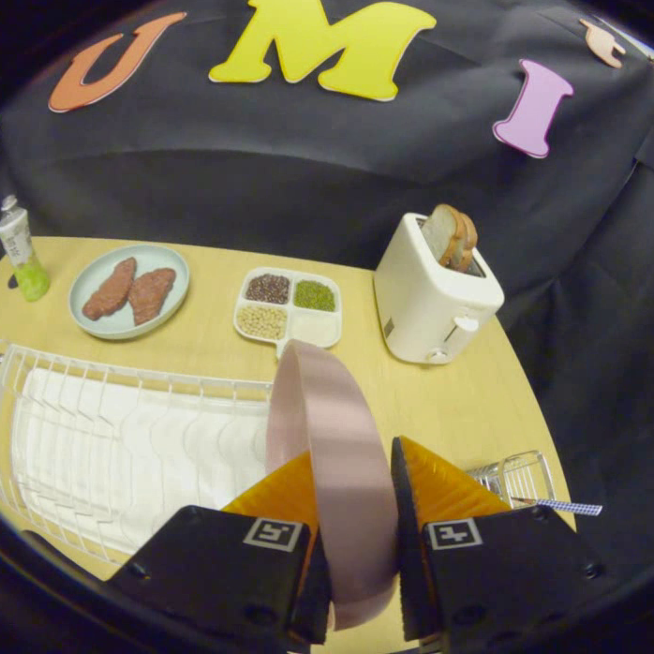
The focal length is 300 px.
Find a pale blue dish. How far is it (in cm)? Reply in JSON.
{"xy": [126, 319], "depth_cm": 34.8}
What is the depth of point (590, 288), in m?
0.749
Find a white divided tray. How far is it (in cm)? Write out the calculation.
Pixel: (289, 307)
Opposite edges: (237, 304), (342, 322)
Apparent span = √((342 − 237)² + (322 − 304)²) = 107 px
Real span ≈ 17.3 cm
Distance = focal length × real span / apparent span = 300 × 17.3 / 107 = 48.5 cm
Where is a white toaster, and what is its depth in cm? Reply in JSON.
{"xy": [432, 298], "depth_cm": 37.6}
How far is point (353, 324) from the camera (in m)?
0.512
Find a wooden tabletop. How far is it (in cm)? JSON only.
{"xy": [437, 401], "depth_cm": 44.0}
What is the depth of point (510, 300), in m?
0.943
